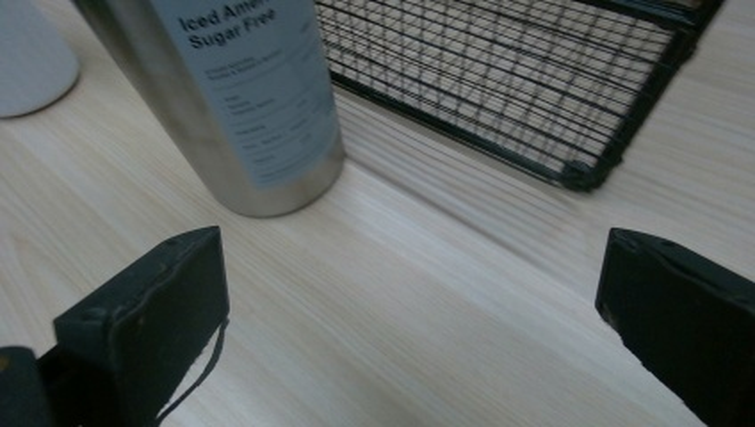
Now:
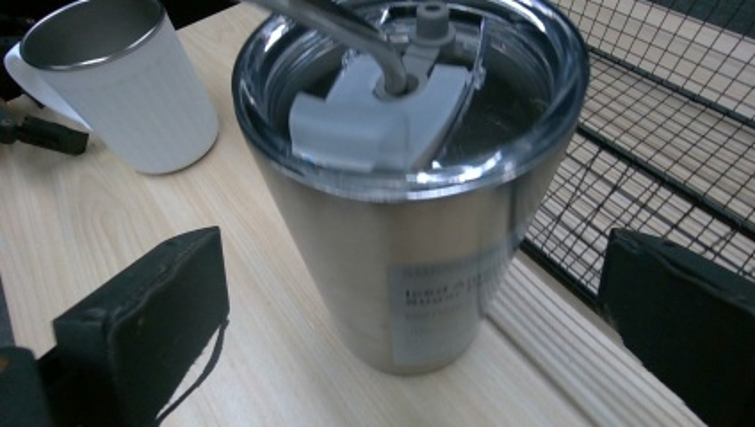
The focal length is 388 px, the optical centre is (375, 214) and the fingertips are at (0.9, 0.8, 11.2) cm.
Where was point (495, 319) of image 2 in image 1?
[356, 157]
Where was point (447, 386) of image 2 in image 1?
[319, 216]
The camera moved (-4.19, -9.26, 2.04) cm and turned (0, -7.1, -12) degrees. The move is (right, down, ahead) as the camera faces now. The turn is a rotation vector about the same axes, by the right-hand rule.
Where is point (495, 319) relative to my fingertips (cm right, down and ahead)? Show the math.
Match in image 1: (356, 157)
Lens distortion: small
Without the rotation = (356, 157) rotated by (0, 7.1, 12) degrees = (416, 159)
Disparity in y = 159 - 319 = -160 px
Pixels from centre = 159 - 214 = -55 px
Depth = (focal length * move down - pixels from centre * move ahead) / disparity = (388 * (-9.26) - (-55) * 2.04) / (-160) = (-3592.88 - (-112.2)) / (-160) = -3480.68 / (-160) = 21.8 cm
Right of the camera = (x - centre x) * depth / focal length = (495 - 375) * 21.8 / 388 = 6.7 cm
Down from the camera = (y - centre y) * depth / focal length = (319 - 214) * 21.8 / 388 = 5.9 cm
Offset = (right, down, depth) - fingertips = (6.7, 5.9, 21.8) - (0.9, 0.8, 11.2) = (5.8, 5.1, 10.6) cm
Would closing now pinch that exact spot? no
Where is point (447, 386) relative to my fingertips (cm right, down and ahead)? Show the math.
Match in image 1: (319, 216)
Lens distortion: small
Without the rotation = (319, 216) rotated by (0, 7.1, 12) degrees = (368, 209)
Disparity in y = 209 - 386 = -177 px
Pixels from centre = 209 - 214 = -5 px
Depth = (focal length * move down - pixels from centre * move ahead) / disparity = (388 * (-9.26) - (-5) * 2.04) / (-177) = (-3592.88 - (-10.2)) / (-177) = -3582.68 / (-177) = 20.2 cm
Right of the camera = (x - centre x) * depth / focal length = (447 - 375) * 20.2 / 388 = 3.7 cm
Down from the camera = (y - centre y) * depth / focal length = (386 - 214) * 20.2 / 388 = 9.0 cm
Offset = (right, down, depth) - fingertips = (3.7, 9.0, 20.2) - (0.9, 0.8, 11.2) = (2.8, 8.2, 9.0) cm
Would closing now pinch that exact spot? no
